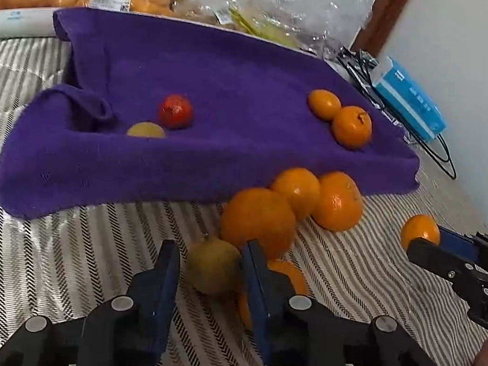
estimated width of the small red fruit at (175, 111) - 0.024 m
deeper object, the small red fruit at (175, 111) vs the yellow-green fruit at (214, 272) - The small red fruit
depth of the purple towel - 0.120 m
